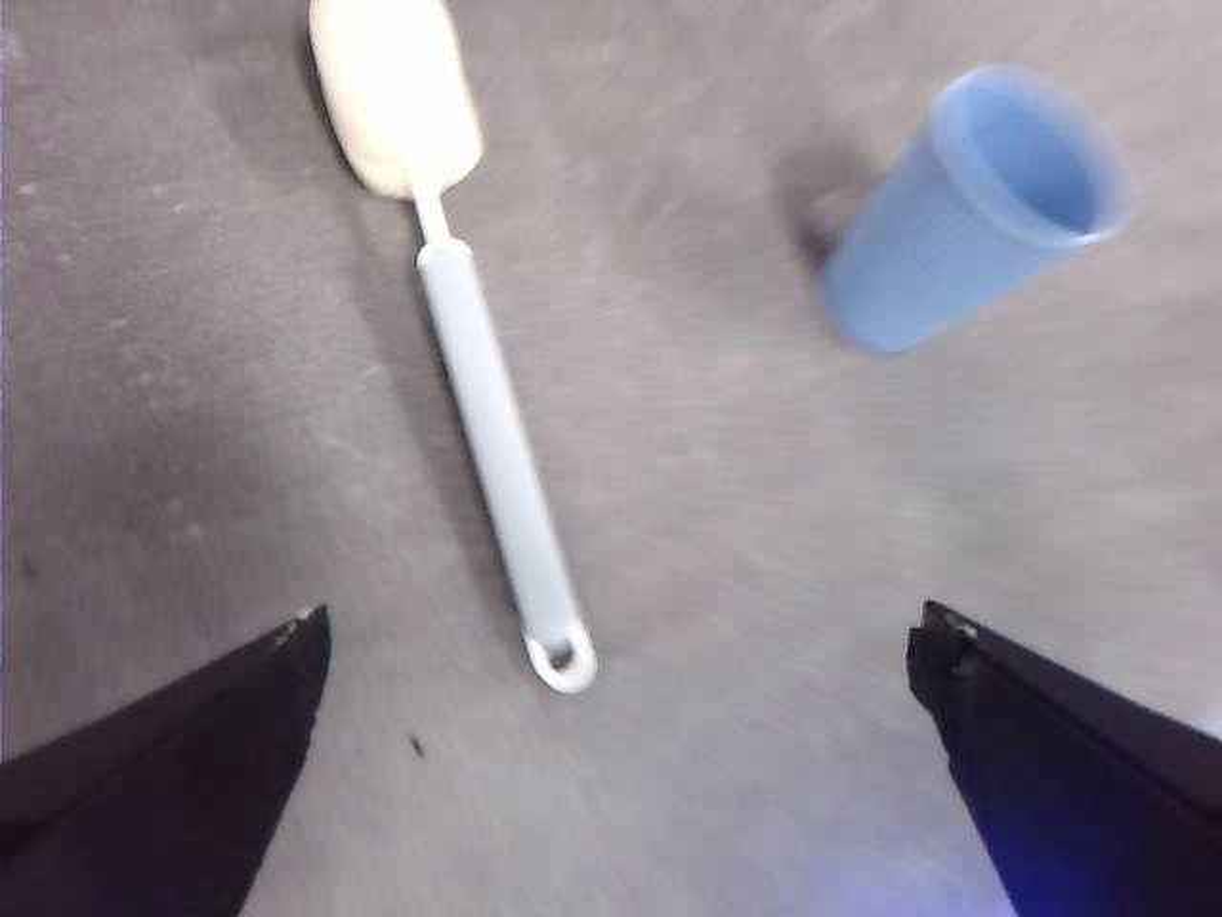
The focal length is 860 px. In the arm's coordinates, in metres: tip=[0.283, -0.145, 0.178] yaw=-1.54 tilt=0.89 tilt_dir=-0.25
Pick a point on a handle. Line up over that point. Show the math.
Handle: pixel (554, 631)
Spot straight below the gripper: (456, 782)
Error right in the image ≈ 0.029 m
Error up in the image ≈ 0.049 m
Image right, in the arm's axes = (cos(yaw), sin(yaw)) = (cos(-1.54), sin(-1.54)) = (0.031, -1.000)
Image up, in the arm's axes = (-sin(yaw), cos(yaw)) = (1.000, 0.031)
Move = error right × image right + error up × image up = 0.029 × (0.031, -1.000) + 0.049 × (1.000, 0.031) = (0.050, -0.027) m
Goal = tip + move = (0.283, -0.145) + (0.050, -0.027) = (0.333, -0.172) m
Distance to move = √(0.050² + (-0.027)²) = 0.057 m
Lined up to begin with (within 0.02 m)? 0.057 ≥ 0.02, so no
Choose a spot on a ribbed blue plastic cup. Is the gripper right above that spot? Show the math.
Ribbed blue plastic cup: pixel (1007, 182)
Spot straight below the gripper: (456, 782)
Error right in the image ≈ 0.200 m
Error up in the image ≈ 0.240 m
Image right, in the arm's axes = (cos(yaw), sin(yaw)) = (cos(-1.54), sin(-1.54)) = (0.031, -1.000)
Image up, in the arm's axes = (-sin(yaw), cos(yaw)) = (1.000, 0.031)
Move = error right × image right + error up × image up = 0.200 × (0.031, -1.000) + 0.240 × (1.000, 0.031) = (0.246, -0.193) m
Goal = tip + move = (0.283, -0.145) + (0.246, -0.193) = (0.529, -0.338) m
Distance to move = √(0.246² + (-0.193)²) = 0.313 m
Lined up (within 0.02 m)? 0.313 ≥ 0.02, so no
